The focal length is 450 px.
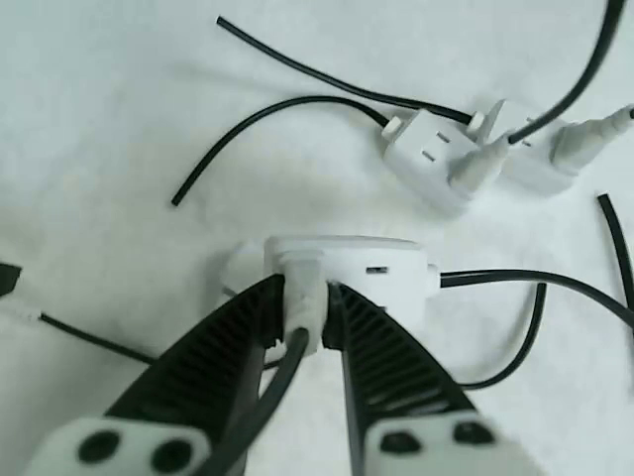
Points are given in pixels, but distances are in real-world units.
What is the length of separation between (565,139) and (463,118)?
0.048 metres

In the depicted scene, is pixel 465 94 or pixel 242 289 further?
pixel 465 94

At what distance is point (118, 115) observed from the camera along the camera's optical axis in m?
0.223

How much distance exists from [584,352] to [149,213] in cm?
21.6

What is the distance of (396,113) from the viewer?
0.230 metres

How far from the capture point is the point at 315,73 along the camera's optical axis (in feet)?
0.743

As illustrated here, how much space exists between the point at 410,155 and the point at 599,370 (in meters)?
0.134

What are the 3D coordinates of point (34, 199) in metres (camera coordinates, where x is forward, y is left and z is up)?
(0.212, 0.138, 0.018)

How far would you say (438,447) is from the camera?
74mm

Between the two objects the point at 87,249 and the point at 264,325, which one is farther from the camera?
the point at 87,249

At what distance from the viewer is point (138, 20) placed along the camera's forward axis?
234mm

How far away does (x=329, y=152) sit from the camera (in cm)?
22.5

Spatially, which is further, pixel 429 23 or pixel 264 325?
pixel 429 23

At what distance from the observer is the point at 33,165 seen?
0.216m

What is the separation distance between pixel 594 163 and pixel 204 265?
0.668 feet

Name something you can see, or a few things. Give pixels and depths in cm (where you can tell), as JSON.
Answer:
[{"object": "white outlet block", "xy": [366, 267]}, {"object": "white two-prong plug", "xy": [303, 321], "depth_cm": 11.9}, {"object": "inserted plug", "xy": [482, 158], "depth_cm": 18.2}]

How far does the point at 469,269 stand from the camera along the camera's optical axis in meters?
0.216

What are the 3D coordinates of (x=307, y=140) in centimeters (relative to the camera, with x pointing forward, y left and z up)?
(22.6, 1.0, 5.0)
